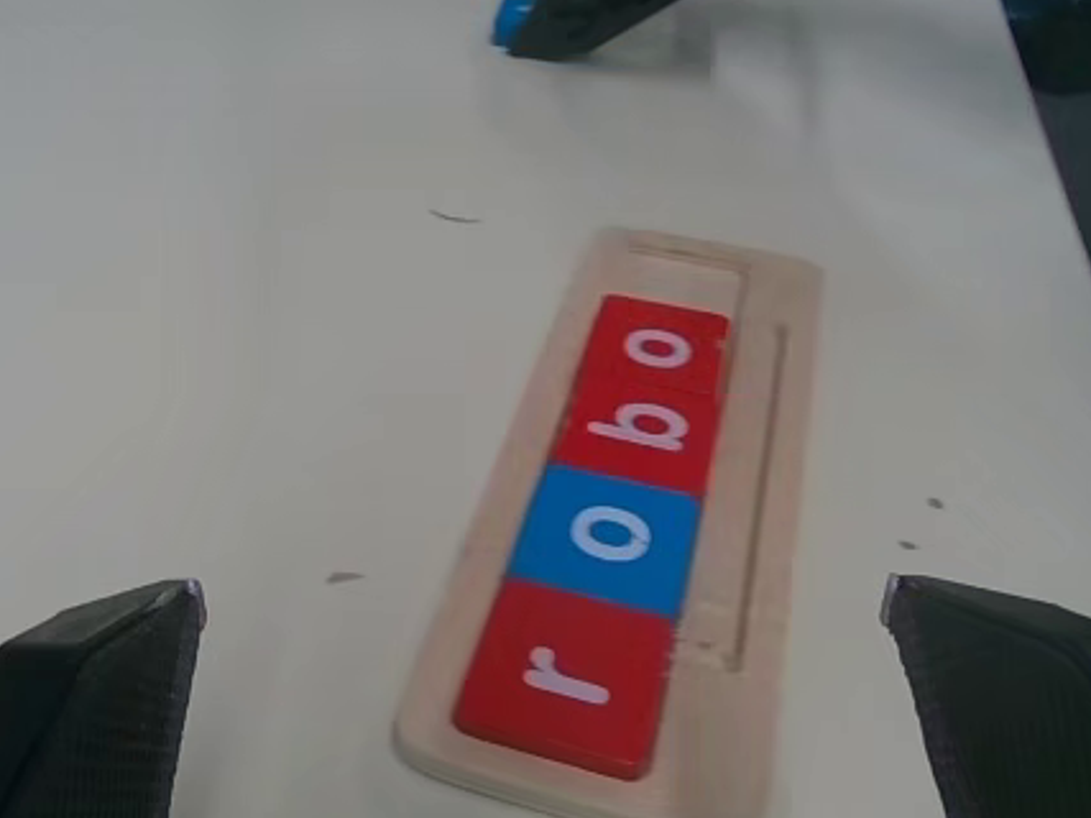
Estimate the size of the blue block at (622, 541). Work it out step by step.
True size: about 2.9 cm
Endpoints: (523, 517), (690, 558)
Apparent size = sqrt((690 - 523)^2 + (558 - 517)^2) = 172 px
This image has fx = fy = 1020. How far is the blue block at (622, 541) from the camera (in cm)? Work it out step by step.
Depth = focal length * true size / apparent size = 1020 * 2.9 / 172 = 17.2 cm
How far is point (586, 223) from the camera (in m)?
0.262
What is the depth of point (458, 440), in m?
0.214
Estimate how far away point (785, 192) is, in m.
0.271
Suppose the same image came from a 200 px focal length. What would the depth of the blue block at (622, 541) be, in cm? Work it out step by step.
Depth = focal length * true size / apparent size = 200 * 2.9 / 172 = 3.4 cm
